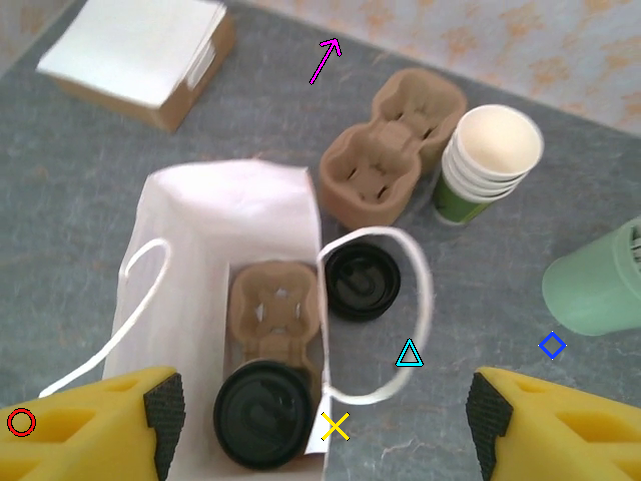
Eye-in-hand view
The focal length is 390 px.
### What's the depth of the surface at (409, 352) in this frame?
18.9 inches.

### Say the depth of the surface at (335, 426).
17.8 inches.

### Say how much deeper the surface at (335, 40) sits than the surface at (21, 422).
23.6 inches.

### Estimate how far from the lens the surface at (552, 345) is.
19.1 inches.

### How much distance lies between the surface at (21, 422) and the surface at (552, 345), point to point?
21.6 inches.

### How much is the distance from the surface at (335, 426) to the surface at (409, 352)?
4.9 inches.

